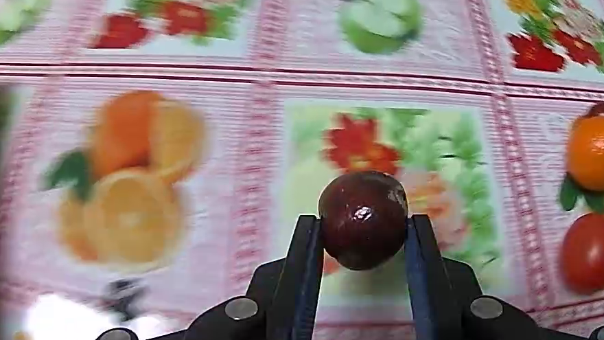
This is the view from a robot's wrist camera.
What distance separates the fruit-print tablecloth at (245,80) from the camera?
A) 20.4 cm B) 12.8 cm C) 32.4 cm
A)
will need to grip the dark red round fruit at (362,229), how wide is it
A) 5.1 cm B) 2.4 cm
B)
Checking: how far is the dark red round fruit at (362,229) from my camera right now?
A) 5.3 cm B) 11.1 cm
B)
